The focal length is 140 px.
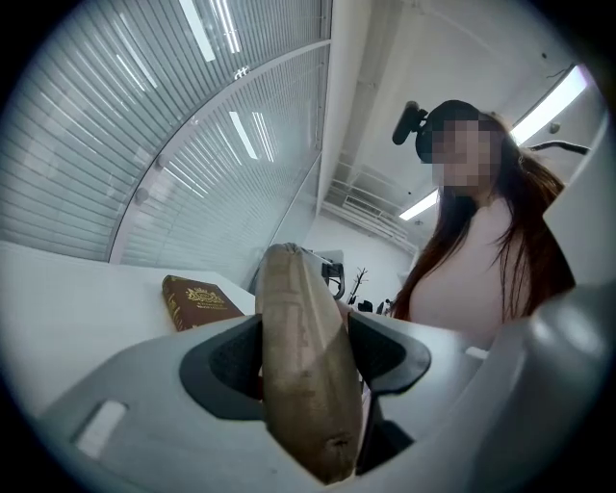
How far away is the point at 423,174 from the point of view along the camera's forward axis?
2115 millimetres

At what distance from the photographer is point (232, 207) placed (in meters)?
0.64

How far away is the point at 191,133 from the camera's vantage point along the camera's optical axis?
0.936 feet

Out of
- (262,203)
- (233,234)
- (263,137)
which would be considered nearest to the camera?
(263,137)

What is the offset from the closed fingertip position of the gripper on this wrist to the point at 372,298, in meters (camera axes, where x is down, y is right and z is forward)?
(1.432, 1.781, 3.574)

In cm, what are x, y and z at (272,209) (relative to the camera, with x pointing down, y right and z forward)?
(-26.7, -26.2, 107.5)

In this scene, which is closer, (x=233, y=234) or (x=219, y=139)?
(x=219, y=139)

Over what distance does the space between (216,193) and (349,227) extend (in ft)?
12.53

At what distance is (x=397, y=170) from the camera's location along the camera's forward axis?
2.39 meters

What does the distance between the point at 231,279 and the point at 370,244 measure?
384.5cm

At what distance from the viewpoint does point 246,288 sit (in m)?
1.23

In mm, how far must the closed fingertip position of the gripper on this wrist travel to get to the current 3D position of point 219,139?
594

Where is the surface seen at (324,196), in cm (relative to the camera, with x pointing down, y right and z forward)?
(-118.0, 43.8, 349.1)

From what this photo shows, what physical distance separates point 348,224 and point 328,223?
1.964 ft

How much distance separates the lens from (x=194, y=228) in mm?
479

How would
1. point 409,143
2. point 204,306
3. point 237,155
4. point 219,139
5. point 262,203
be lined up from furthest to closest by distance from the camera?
1. point 409,143
2. point 262,203
3. point 237,155
4. point 219,139
5. point 204,306

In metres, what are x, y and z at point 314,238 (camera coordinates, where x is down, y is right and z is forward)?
(-0.157, 0.184, 3.763)

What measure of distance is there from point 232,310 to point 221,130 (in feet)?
1.86

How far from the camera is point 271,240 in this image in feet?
4.39

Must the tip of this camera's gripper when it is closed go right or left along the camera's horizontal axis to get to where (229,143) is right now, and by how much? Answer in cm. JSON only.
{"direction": "left", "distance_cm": 29.9}

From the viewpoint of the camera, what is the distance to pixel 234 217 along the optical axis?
0.69 m

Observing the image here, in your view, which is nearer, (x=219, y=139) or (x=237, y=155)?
(x=219, y=139)

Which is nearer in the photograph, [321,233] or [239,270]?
[239,270]

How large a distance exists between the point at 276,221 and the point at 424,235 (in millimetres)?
3978

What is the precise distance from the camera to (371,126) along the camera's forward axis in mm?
1814

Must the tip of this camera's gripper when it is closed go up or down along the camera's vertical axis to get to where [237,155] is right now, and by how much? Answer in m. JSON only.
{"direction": "up", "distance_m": 0.421}

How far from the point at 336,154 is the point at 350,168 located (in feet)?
2.57
